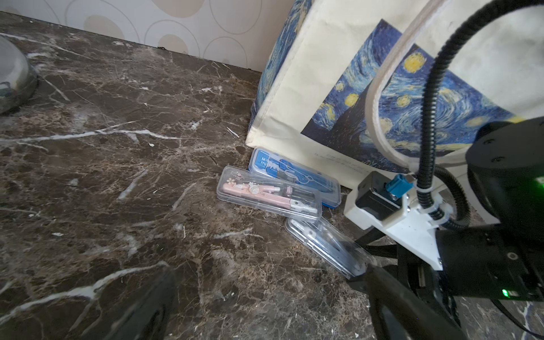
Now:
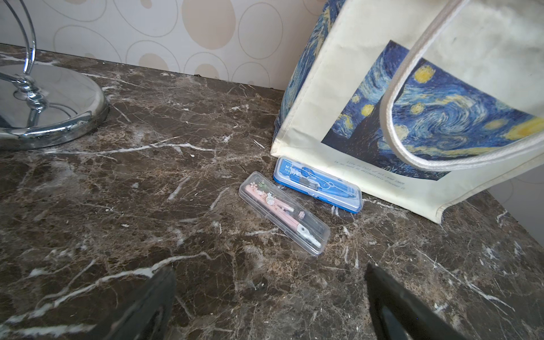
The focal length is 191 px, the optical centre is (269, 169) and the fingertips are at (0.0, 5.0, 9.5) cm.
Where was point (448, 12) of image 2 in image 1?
out of view
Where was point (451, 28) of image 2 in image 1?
[449, 9]
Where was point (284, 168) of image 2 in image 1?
[260, 160]
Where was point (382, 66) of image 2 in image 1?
[370, 50]
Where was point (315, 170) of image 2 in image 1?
[294, 163]
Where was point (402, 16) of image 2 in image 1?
out of view
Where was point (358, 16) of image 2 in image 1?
out of view
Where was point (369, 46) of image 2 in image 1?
[357, 24]
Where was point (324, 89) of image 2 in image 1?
[306, 74]
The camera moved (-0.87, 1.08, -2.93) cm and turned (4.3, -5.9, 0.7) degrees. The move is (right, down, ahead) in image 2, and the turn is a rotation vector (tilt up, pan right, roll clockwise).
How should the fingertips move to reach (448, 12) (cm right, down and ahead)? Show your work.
Match in image 1: out of view, so can't triangulate
Estimated depth ≈ 14.8 cm
Right of the camera ≈ 13.9 cm
Down from the camera ≈ -11.5 cm
Offset = (right, down, depth) - fingertips = (13.9, -11.5, 14.8) - (0.0, 5.0, 9.5) = (13.9, -16.5, 5.3) cm
Between the fingers? no
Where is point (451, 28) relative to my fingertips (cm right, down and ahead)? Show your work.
Match in image 1: (449, 9)
Lens distortion: small
Corrected for the turn = (449, 9) rotated by (-4.3, 5.9, -0.7) degrees = (475, 14)
Parallax in x = 475 - 451 = 24 px
Pixels from centre = 475 - 269 = 206 px
Depth = (focal length × move right - pixels from centre × move ahead) / parallax = (191 × (-0.87) - 206 × (-2.93)) / 24 = (-166.17 - (-603.58)) / 24 = 437.41 / 24 = 18.2 cm
Right of the camera ≈ 17.4 cm
Down from the camera ≈ -12.7 cm
Offset = (right, down, depth) - fingertips = (17.4, -12.7, 18.2) - (0.0, 5.0, 9.5) = (17.4, -17.7, 8.7) cm
Between the fingers? no
